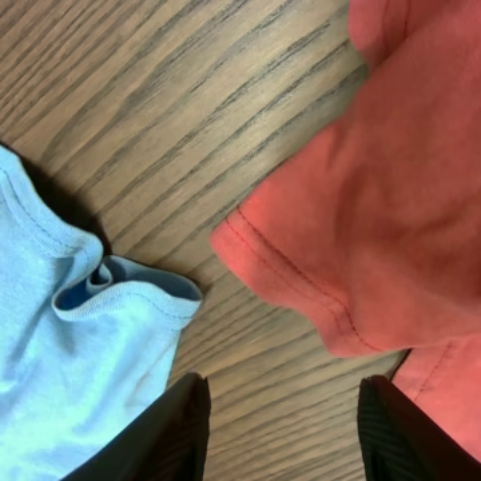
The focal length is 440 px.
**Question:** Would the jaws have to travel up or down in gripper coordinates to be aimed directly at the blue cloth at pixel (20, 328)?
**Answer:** Move down.

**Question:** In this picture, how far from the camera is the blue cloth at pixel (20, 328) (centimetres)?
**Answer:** The blue cloth sits about 18.9cm away.

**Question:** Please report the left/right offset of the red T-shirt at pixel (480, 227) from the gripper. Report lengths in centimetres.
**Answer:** Something like 6.4cm to the right.

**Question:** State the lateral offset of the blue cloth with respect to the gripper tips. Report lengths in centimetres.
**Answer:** 11.5cm to the left or so.

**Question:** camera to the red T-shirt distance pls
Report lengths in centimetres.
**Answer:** 13.9cm.

